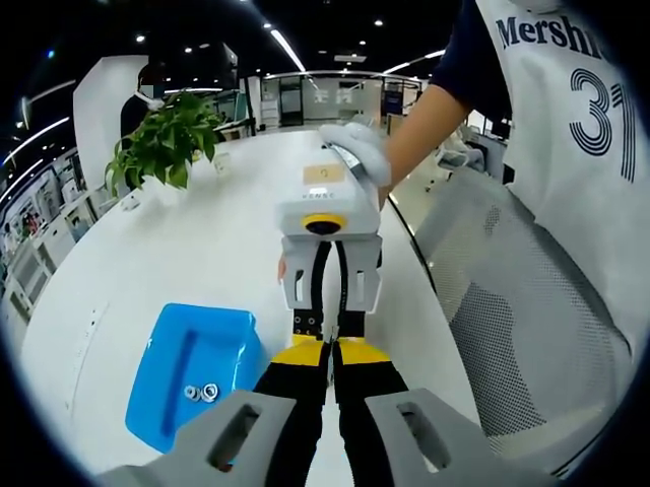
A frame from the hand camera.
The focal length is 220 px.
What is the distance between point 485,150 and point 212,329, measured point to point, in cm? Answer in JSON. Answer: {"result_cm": 414.8}
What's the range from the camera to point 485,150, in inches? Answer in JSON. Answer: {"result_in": 105.6}
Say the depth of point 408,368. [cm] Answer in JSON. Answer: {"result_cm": 19.0}
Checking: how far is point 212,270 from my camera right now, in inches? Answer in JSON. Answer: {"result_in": 12.5}
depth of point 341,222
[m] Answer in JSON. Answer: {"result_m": 0.133}
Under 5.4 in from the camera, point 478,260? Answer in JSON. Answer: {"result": false}
